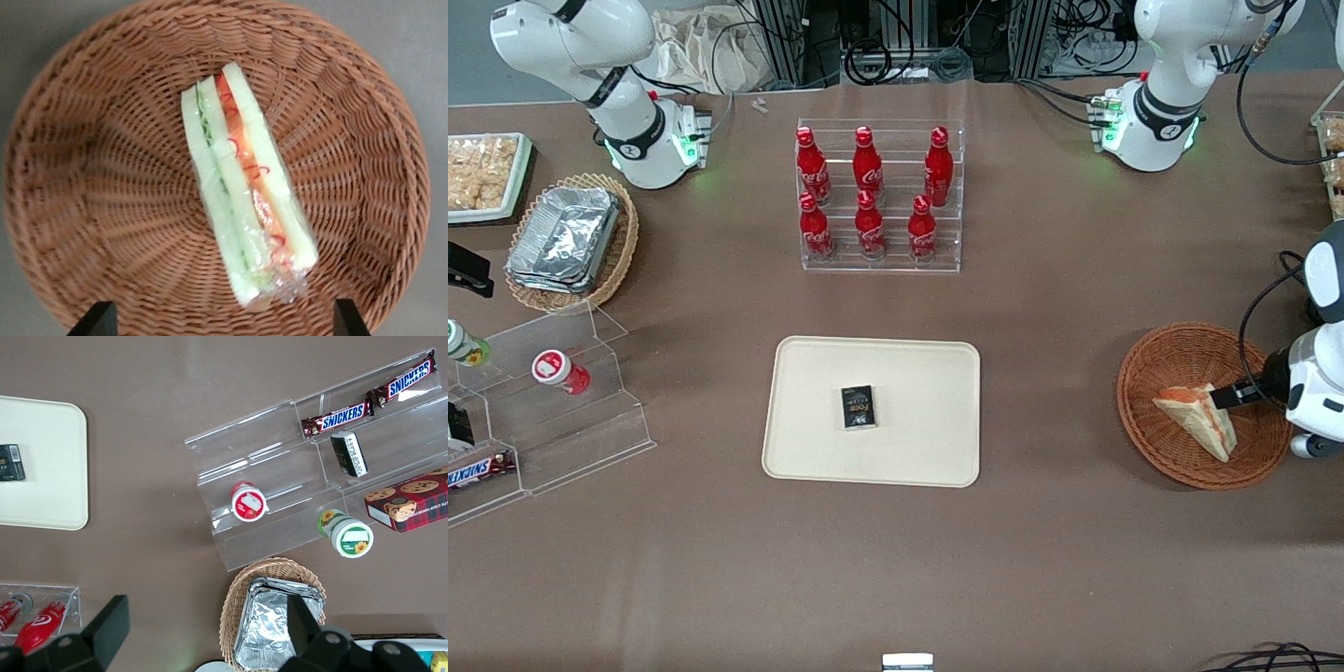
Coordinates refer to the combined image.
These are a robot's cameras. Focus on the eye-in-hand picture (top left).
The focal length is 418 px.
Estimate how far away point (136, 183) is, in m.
0.323
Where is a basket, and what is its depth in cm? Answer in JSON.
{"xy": [76, 164], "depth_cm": 31.7}
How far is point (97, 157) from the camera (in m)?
0.320
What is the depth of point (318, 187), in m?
0.323
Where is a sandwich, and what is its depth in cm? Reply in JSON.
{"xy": [245, 190], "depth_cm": 24.0}
